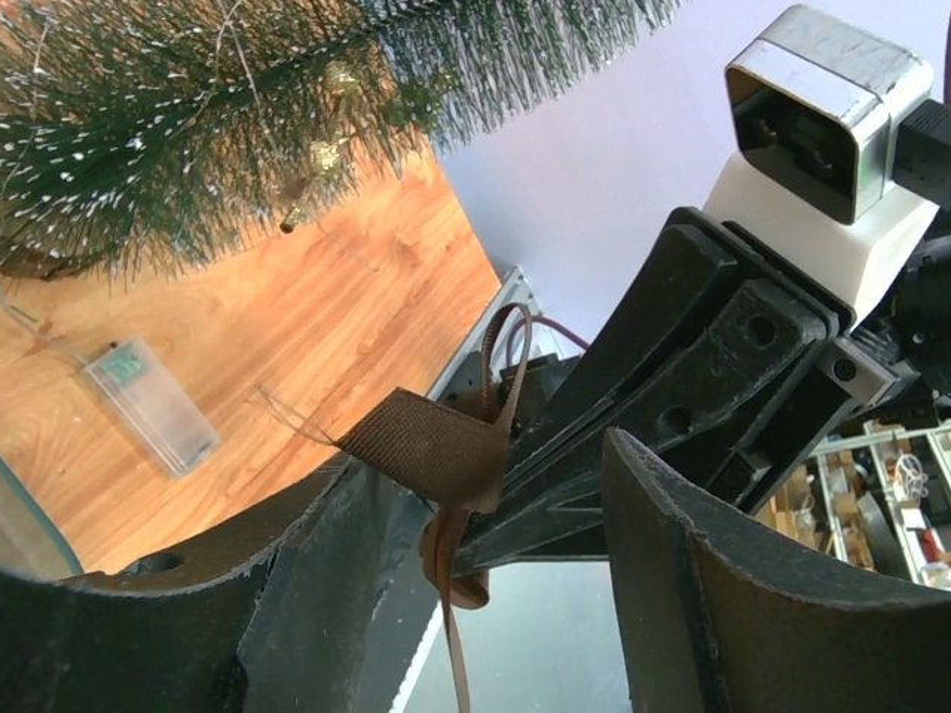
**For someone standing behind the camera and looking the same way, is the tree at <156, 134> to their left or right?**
left

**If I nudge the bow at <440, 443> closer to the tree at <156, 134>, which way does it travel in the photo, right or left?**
left

